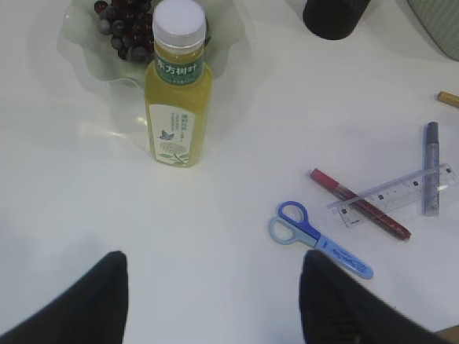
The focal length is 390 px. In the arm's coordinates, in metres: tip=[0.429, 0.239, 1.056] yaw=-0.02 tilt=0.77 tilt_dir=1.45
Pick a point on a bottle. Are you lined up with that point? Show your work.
Bottle: at (178, 82)
Going straight down, the gripper lands at: (182, 320)
Offset right in the image ~ -0.015 m
Offset up in the image ~ 0.182 m
Image right, in the arm's axes = (cos(yaw), sin(yaw)) = (cos(-0.02), sin(-0.02)) = (1.000, -0.020)
Image up, in the arm's axes = (-sin(yaw), cos(yaw)) = (0.020, 1.000)
Move = offset right * image right + offset up * image up = -0.015 * (1.000, -0.020) + 0.182 * (0.020, 1.000) = (-0.011, 0.182) m
Goal = tip + move = (0.429, 0.239) + (-0.011, 0.182) = (0.418, 0.421) m
Length of the move = sqrt((-0.011)**2 + 0.182**2) = 0.182 m
Lined up (within 0.02 m)? 0.182 >= 0.02, so no
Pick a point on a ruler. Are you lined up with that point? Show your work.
Ruler: at (402, 192)
Going straight down, the gripper lands at: (182, 320)
Offset right in the image ~ 0.256 m
Offset up in the image ~ 0.147 m
Image right, in the arm's axes = (cos(yaw), sin(yaw)) = (cos(-0.02), sin(-0.02)) = (1.000, -0.020)
Image up, in the arm's axes = (-sin(yaw), cos(yaw)) = (0.020, 1.000)
Move = offset right * image right + offset up * image up = 0.256 * (1.000, -0.020) + 0.147 * (0.020, 1.000) = (0.259, 0.142) m
Goal = tip + move = (0.429, 0.239) + (0.259, 0.142) = (0.688, 0.381) m
Length of the move = sqrt(0.259**2 + 0.142**2) = 0.295 m
Lined up (within 0.02 m)? 0.295 >= 0.02, so no
